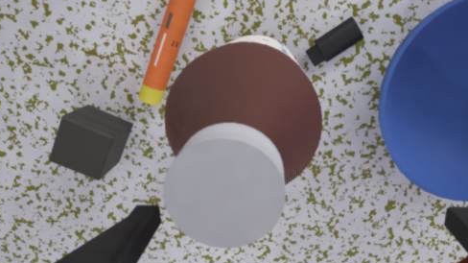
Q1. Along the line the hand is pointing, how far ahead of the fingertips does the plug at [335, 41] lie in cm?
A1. 15.2

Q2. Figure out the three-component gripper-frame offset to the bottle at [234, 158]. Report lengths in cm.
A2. 2.0 to the left, 3.8 up, 3.8 back

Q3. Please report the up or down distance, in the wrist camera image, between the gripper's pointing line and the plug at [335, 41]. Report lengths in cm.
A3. 5.8 up

